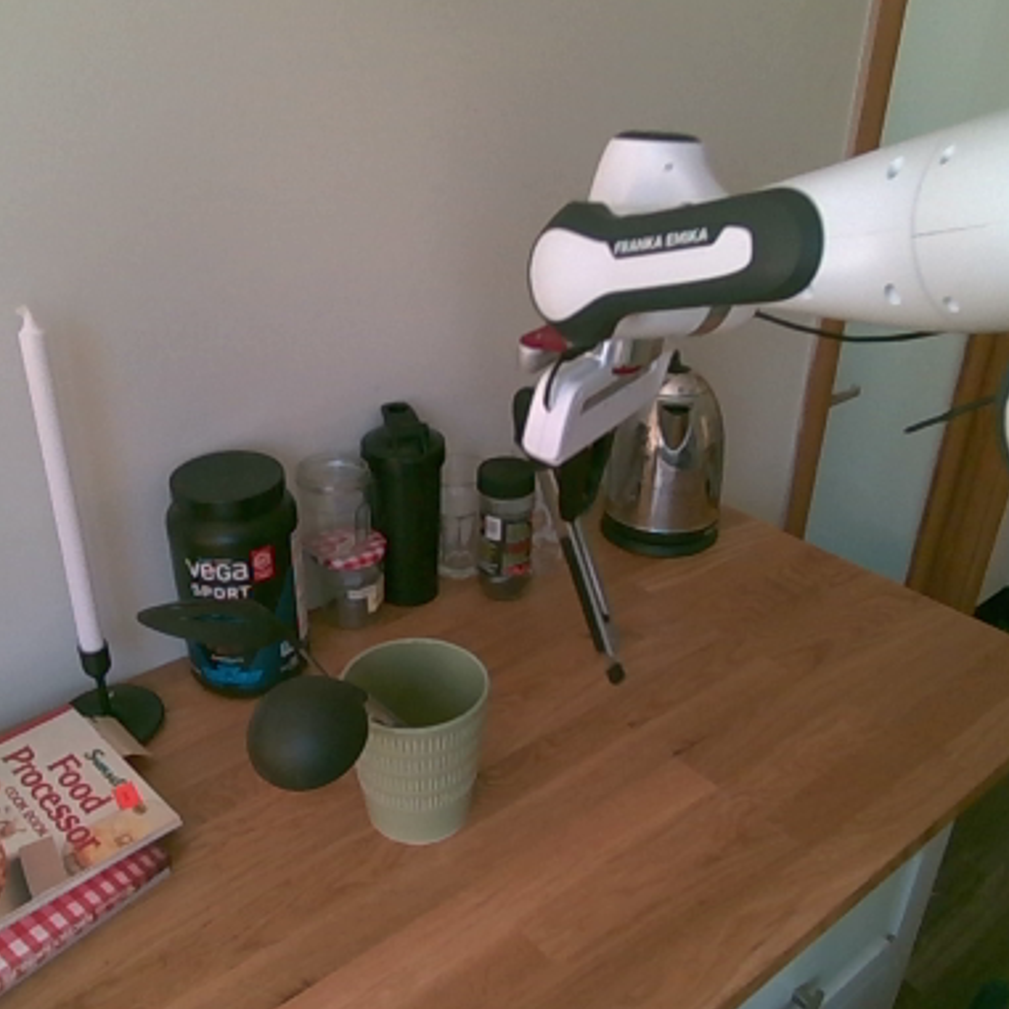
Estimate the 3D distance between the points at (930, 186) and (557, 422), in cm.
37.2
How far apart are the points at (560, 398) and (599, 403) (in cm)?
6.2
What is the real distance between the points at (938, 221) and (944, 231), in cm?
0.6
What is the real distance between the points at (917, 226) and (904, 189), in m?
0.028
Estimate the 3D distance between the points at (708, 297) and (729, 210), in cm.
5.1
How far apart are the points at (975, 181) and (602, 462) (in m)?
0.499
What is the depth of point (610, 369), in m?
0.879
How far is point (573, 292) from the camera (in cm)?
71.7
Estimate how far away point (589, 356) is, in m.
0.869
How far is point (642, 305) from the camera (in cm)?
67.2
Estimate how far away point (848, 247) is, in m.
0.559
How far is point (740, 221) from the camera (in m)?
0.594
